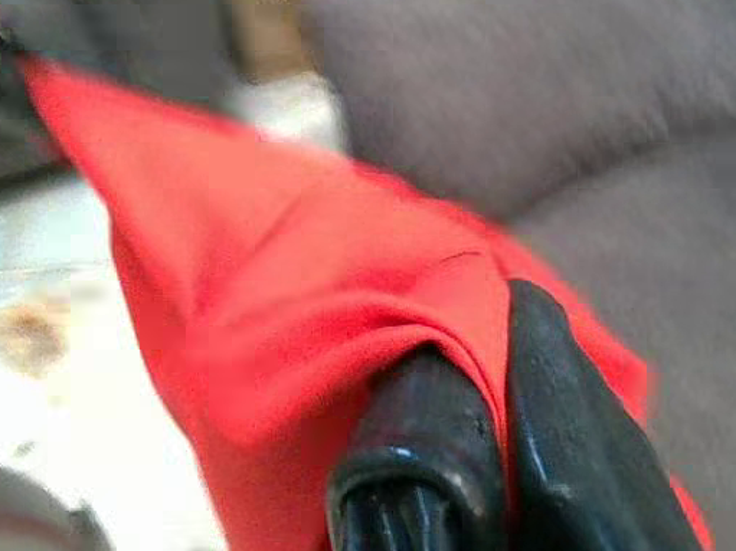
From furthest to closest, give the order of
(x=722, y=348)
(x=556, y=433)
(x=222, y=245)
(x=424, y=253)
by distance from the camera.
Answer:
(x=722, y=348) > (x=222, y=245) > (x=424, y=253) > (x=556, y=433)

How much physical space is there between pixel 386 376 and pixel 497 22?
0.441 meters

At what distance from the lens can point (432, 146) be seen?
0.433 m

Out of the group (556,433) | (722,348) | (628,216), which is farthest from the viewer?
(628,216)

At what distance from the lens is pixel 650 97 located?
477mm

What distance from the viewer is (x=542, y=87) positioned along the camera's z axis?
439 mm

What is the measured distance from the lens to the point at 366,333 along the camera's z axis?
0.072m

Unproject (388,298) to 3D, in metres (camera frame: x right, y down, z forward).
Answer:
(0.002, 0.003, 0.072)

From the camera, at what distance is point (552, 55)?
17.37 inches

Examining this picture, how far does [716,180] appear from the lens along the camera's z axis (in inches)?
18.88

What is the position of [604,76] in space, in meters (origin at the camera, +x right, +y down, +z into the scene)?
(0.191, -0.161, 0.454)

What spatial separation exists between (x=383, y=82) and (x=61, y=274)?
828 mm

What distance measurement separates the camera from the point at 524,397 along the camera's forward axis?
6.1cm

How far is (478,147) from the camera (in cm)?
43.5

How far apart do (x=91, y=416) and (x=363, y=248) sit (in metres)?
0.902

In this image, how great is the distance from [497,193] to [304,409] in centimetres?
40.2

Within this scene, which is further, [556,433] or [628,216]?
[628,216]

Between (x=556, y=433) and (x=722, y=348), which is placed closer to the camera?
(x=556, y=433)

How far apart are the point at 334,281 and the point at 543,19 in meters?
0.430

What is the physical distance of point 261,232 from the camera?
13.0 cm

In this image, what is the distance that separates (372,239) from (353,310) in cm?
3.1

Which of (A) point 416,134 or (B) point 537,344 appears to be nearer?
(B) point 537,344

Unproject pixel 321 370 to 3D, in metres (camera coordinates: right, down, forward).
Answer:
(-0.006, 0.012, 0.074)
